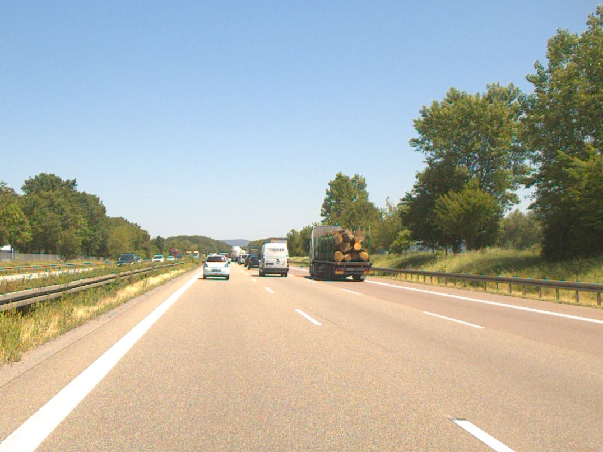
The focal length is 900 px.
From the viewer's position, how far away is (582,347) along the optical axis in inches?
654

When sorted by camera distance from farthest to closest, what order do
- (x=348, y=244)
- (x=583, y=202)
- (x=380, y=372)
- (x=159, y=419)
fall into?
(x=348, y=244)
(x=583, y=202)
(x=380, y=372)
(x=159, y=419)

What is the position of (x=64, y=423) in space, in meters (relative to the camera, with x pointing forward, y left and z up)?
(8.07, 2.16, -1.72)

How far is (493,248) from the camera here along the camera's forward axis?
221 feet

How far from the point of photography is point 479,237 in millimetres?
80836

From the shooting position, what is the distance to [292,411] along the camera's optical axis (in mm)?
8897

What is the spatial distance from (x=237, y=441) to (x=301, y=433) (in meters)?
0.68

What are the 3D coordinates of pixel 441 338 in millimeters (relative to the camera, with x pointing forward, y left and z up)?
(17862, -2716, -2095)

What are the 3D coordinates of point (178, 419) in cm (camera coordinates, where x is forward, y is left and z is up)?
(841, 116, -174)

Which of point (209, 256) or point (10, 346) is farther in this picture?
point (209, 256)

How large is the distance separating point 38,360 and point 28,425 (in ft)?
18.1

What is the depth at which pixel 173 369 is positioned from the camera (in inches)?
478

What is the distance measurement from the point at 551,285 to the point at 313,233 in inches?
1427

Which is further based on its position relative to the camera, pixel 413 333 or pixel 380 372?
pixel 413 333

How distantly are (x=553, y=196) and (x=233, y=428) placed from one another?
46943 millimetres

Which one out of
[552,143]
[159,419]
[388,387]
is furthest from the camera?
[552,143]

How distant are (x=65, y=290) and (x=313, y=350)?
10454 millimetres

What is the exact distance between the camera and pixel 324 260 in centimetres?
6583

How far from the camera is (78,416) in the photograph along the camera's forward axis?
839 centimetres

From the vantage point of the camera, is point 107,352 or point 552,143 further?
point 552,143

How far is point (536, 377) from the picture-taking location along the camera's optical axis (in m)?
12.1

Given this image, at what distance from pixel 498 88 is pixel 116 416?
76.4 meters

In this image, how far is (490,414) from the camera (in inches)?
356
